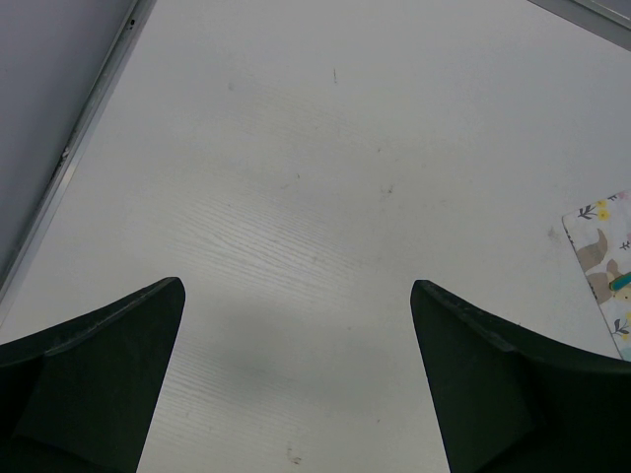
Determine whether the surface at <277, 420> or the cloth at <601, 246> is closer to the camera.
the surface at <277, 420>
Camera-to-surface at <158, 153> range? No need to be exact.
~37 cm
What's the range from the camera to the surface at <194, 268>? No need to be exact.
~36 cm
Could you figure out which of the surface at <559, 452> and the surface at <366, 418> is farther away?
the surface at <366, 418>
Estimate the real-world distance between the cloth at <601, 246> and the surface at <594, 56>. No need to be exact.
~23 cm
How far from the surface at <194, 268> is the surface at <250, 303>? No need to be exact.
~6 cm
